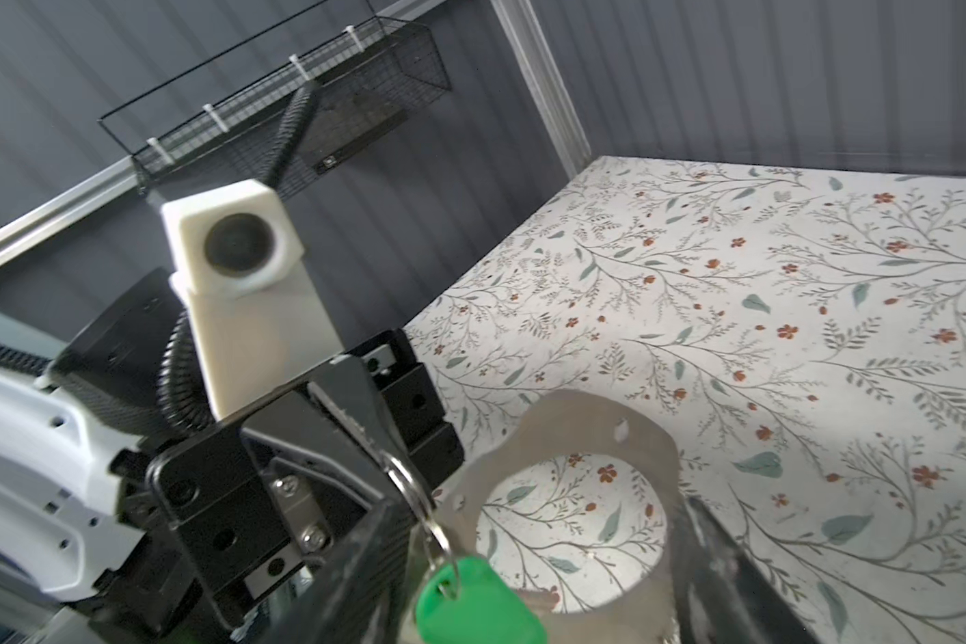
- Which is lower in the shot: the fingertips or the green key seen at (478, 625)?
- the green key seen at (478, 625)
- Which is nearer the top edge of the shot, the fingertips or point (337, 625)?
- the fingertips
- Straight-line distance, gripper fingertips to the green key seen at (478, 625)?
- approx. 3.6 centimeters
